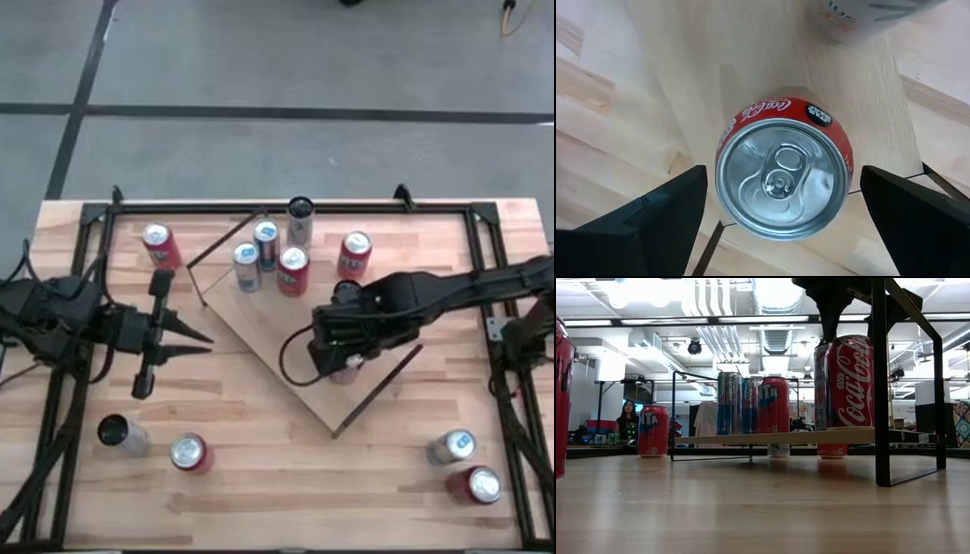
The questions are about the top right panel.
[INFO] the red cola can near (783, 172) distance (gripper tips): 0.4 in.
